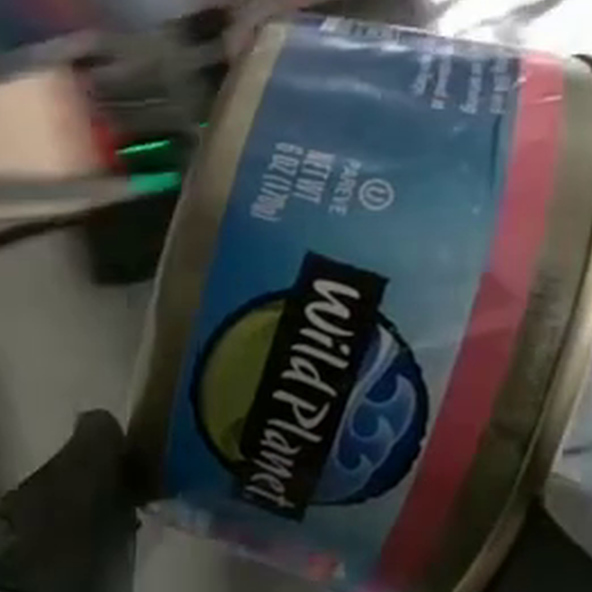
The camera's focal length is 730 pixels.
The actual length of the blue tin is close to 7.0 centimetres.
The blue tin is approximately 4.8 centimetres in width.
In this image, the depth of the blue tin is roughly 7.9 centimetres.
